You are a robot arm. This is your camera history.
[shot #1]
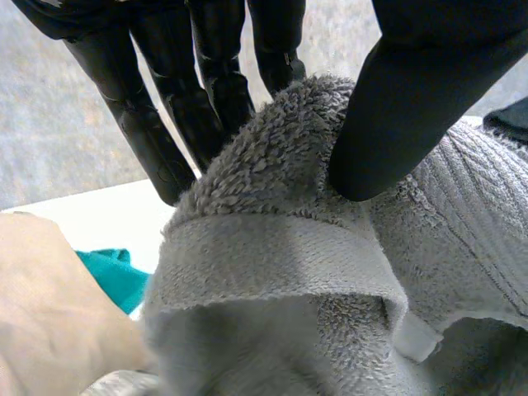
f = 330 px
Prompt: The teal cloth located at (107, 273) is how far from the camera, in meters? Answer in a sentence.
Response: The distance between the lens and the teal cloth located at (107, 273) is 0.365 m.

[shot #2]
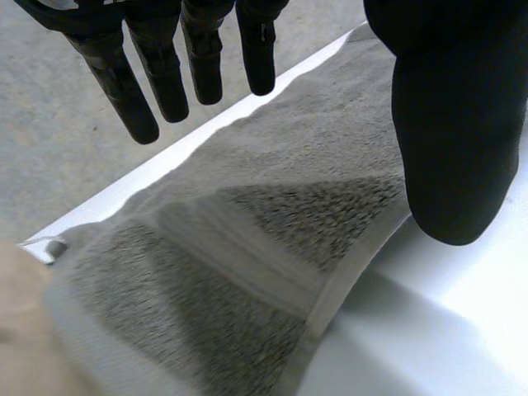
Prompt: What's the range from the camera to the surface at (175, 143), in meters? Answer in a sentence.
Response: The distance from the camera to the surface at (175, 143) is 0.658 m.

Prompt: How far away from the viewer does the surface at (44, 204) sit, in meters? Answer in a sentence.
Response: Measured from the camera, the surface at (44, 204) is 0.580 m away.

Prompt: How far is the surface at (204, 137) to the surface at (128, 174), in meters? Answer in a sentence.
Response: The 3D distance between the surface at (204, 137) and the surface at (128, 174) comes to 0.166 m.

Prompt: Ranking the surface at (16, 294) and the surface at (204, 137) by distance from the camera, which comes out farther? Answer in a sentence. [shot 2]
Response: In terms of distance to the camera, between the surface at (16, 294) and the surface at (204, 137) the larger belongs to the surface at (204, 137).

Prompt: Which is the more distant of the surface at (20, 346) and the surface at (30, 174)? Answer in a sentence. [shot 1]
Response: Comparing the surface at (20, 346) with the surface at (30, 174), the object at greater depth is the surface at (30, 174).

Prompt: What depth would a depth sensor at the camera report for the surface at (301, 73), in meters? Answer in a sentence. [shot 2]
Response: The surface at (301, 73) sits 0.672 m from the camera.

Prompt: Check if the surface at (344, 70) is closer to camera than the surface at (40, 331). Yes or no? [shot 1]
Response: no

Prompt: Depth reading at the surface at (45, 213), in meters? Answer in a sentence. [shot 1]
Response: Looking through the camera, the surface at (45, 213) is about 0.591 m away.

